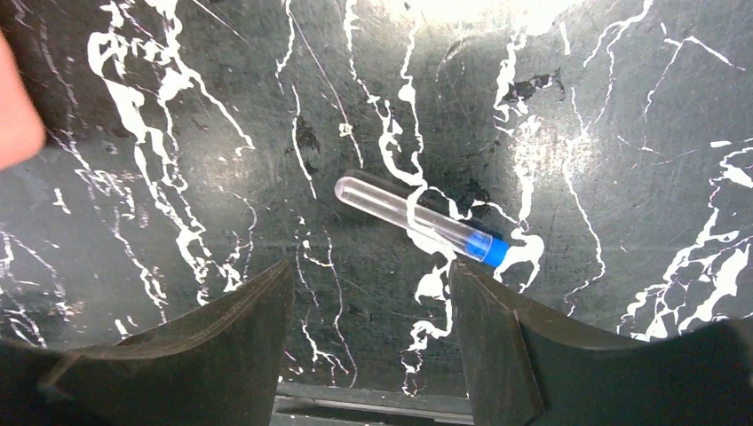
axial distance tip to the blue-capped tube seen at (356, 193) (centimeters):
4.7
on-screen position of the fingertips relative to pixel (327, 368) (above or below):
above
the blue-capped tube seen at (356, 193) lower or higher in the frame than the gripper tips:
higher
